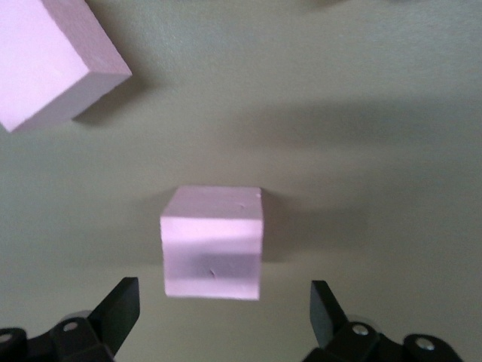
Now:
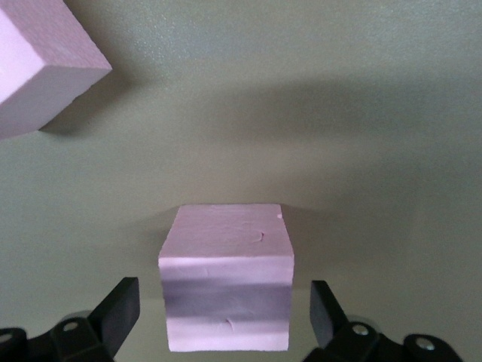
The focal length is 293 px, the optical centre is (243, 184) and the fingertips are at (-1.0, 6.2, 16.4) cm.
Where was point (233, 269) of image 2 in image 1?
[217, 229]
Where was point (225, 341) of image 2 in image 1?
[209, 288]
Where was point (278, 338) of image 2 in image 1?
[250, 288]
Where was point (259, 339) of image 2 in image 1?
[236, 288]
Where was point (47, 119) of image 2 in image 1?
[80, 111]
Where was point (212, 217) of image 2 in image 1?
[204, 193]
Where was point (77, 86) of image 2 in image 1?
[106, 86]
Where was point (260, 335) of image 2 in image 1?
[237, 285]
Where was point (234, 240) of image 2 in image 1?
[219, 209]
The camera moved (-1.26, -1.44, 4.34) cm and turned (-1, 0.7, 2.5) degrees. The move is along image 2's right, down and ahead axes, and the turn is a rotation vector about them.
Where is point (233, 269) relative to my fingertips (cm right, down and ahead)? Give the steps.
Same point in image 1: (217, 229)
Lens distortion: small
Without the rotation = (217, 229) rotated by (1, -0.7, -2.5) degrees = (215, 225)
Disparity in y = 225 - 269 = -44 px
Pixels from centre = 225 - 184 = 41 px
Depth = (focal length · move down - pixels from centre · move ahead) / disparity = (293 · (-1.44) - 41 · 4.34) / (-44) = (-421.92 - 177.94) / (-44) = -599.86 / (-44) = 13.6 cm
Right of the camera = (x - centre x) · depth / focal length = (233 - 243) · 13.6 / 293 = -0.5 cm
Down from the camera = (y - centre y) · depth / focal length = (269 - 184) · 13.6 / 293 = 3.9 cm
Offset = (right, down, depth) - fingertips = (-0.5, 3.9, 13.6) - (-1.0, 6.2, 16.4) = (0.5, -2.3, -2.8) cm
Between the fingers? no
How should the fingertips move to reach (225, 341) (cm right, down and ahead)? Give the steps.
Same point in image 1: (209, 288)
Lens distortion: small
Without the rotation = (209, 288) rotated by (1, -0.7, -2.5) degrees = (210, 284)
Disparity in y = 284 - 341 = -57 px
Pixels from centre = 284 - 184 = 100 px
Depth = (focal length · move down - pixels from centre · move ahead) / disparity = (293 · (-1.44) - 100 · 4.34) / (-57) = (-421.92 - 434) / (-57) = -855.92 / (-57) = 15.0 cm
Right of the camera = (x - centre x) · depth / focal length = (225 - 243) · 15.0 / 293 = -0.9 cm
Down from the camera = (y - centre y) · depth / focal length = (341 - 184) · 15.0 / 293 = 8.0 cm
Offset = (right, down, depth) - fingertips = (-0.9, 8.0, 15.0) - (-1.0, 6.2, 16.4) = (0.1, 1.8, -1.4) cm
Between the fingers? maybe
